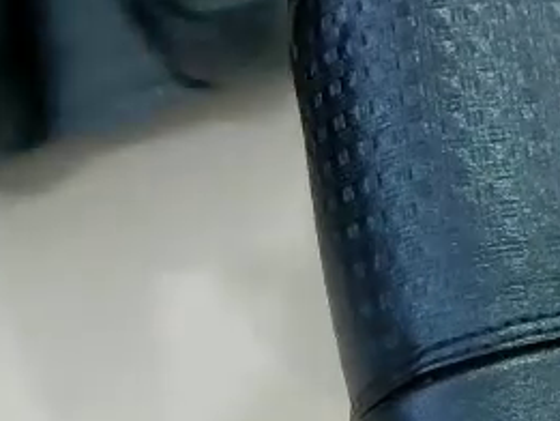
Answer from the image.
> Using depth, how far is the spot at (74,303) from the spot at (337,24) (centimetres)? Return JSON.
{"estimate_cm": 31.4}
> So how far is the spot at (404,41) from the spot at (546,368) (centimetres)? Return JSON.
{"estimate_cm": 5.1}
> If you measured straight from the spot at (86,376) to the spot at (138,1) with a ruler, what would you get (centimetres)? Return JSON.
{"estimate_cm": 20.5}
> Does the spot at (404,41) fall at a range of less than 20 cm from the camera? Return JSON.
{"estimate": true}
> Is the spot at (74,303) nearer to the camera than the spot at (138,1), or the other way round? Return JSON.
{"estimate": "spot at (138,1)"}
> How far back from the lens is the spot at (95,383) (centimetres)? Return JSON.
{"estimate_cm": 39.4}
